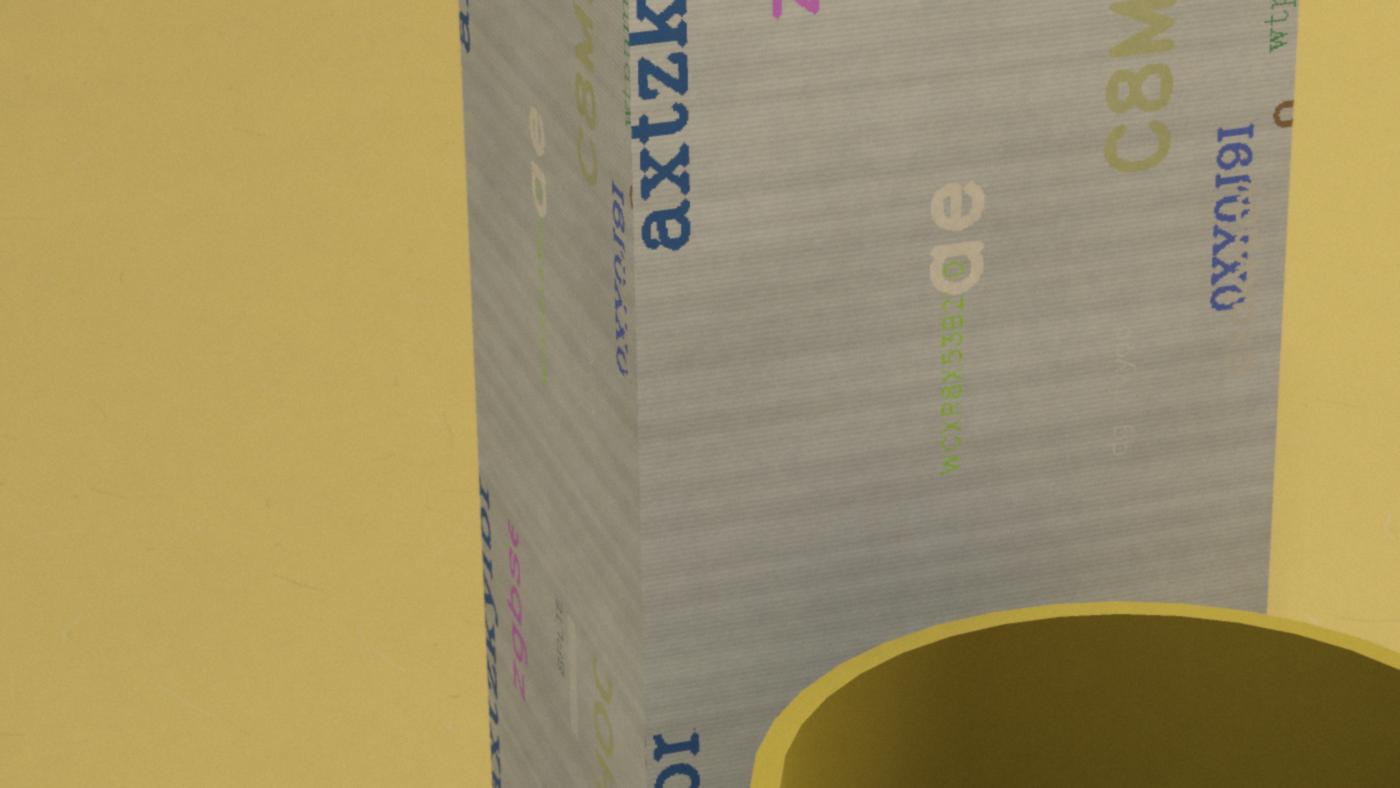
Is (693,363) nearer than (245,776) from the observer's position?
Yes

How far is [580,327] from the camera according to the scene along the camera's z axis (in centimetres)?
42.7

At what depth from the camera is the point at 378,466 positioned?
0.694 m

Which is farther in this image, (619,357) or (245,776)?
(245,776)

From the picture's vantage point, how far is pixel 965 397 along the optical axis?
419mm

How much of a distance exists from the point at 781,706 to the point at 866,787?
2.6cm

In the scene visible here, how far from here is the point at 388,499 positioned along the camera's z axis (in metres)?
0.681

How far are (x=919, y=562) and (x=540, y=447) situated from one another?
0.054 meters

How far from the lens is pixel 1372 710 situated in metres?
0.401

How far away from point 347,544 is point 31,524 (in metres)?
0.059

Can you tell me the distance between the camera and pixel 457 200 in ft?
2.687

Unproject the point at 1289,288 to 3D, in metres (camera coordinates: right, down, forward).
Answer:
(0.121, -0.022, 0.766)

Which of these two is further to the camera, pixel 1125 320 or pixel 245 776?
pixel 245 776

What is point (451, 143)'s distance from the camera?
85.2 centimetres

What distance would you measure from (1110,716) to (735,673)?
0.043 m

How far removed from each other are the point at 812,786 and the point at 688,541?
0.036m

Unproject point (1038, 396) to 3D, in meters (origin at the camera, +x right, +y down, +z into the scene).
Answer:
(0.038, 0.000, 0.422)

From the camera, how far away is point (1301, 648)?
1.327 ft

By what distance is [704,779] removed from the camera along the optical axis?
1.406 feet

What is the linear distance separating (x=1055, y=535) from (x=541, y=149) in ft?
0.243

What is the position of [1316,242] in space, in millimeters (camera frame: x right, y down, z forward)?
(130, -32, 789)
